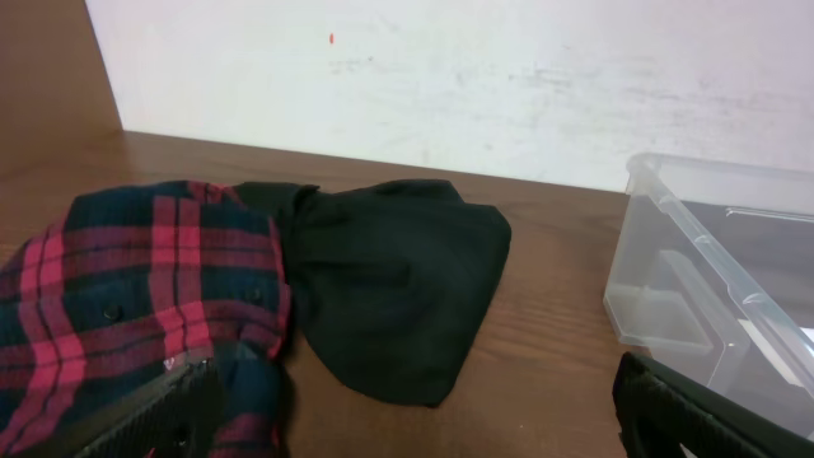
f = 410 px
[request] From the fingertips, how far forward (along the gripper axis) is the plaid shirt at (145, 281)?
(1) 13.4 cm
(2) 6.2 cm
(3) 1.3 cm
(4) 2.9 cm
[reply] 1
[request] Along the approach vector, what's the offset from the TCP to the container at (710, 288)?
(1) 6.9 cm
(2) 12.3 cm
(3) 21.7 cm
[reply] 2
[request] I'm aiming for the plaid shirt: left or right from here?
(1) right
(2) left
[reply] 2
[request] Would you say the container is left or right of the gripper?
(1) left
(2) right
[reply] 2
